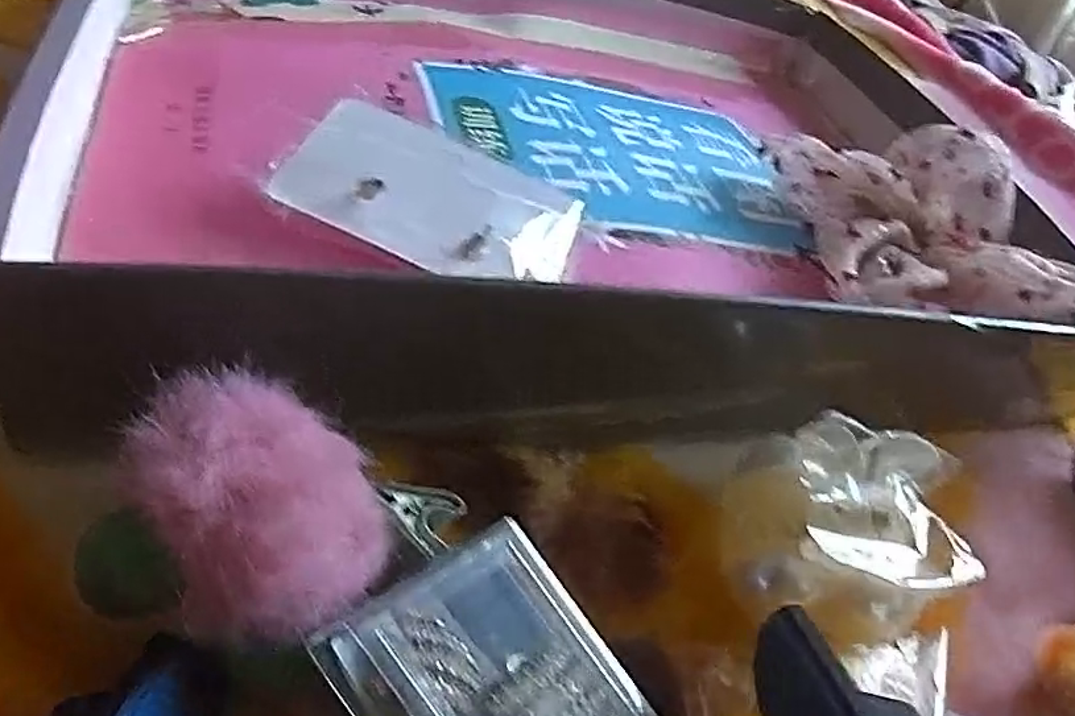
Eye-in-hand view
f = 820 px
> Does the pink pompom @ (252, 518) exceed the width that fits between gripper fingers opened to 1.6 centimeters?
1) No
2) Yes
2) Yes
> Taking the dotted fabric scrunchie @ (917, 222) as the fixed target, in which direction, right or left, must the dark shallow box @ (508, 354) travel within the frame?
1) right
2) left
1) right
> quick one: in the image, would the pink pompom @ (252, 518) go down or up to get to the earring card @ (417, 202)?
1) down
2) up
2) up
